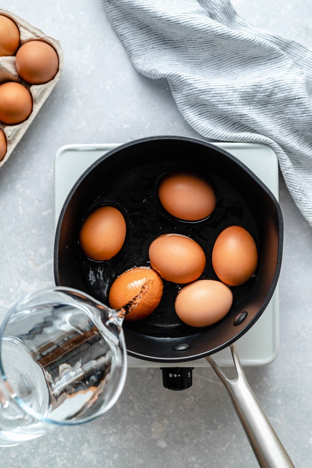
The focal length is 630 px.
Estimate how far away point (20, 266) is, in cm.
75.8
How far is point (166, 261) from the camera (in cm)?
65.9
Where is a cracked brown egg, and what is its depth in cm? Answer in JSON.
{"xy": [134, 288], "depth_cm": 65.4}
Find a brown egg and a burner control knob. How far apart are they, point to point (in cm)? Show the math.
Brown egg: pixel (234, 256), depth ≈ 65.2 cm
Burner control knob: pixel (177, 378), depth ≈ 68.5 cm
Difference across the image ≈ 14.5 cm
Depth difference = 68.5 − 65.2 = 3.3 cm
Distance = √(difference across the image² + depth difference²) = √(14.5² + 3.3²) = 14.9 cm
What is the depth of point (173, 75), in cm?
72.3
